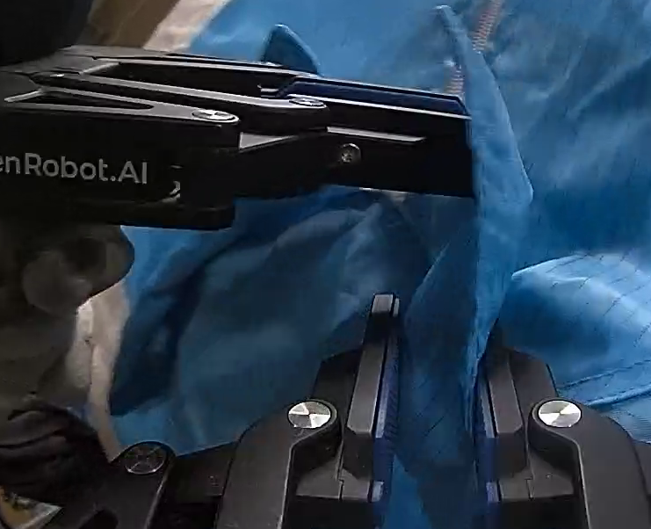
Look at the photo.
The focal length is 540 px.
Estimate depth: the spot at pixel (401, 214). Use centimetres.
15.6
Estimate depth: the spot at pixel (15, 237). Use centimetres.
13.3
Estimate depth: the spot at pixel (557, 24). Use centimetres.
14.4
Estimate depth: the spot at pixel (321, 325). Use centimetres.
16.4
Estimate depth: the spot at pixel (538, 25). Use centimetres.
14.9
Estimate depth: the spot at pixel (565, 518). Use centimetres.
7.0
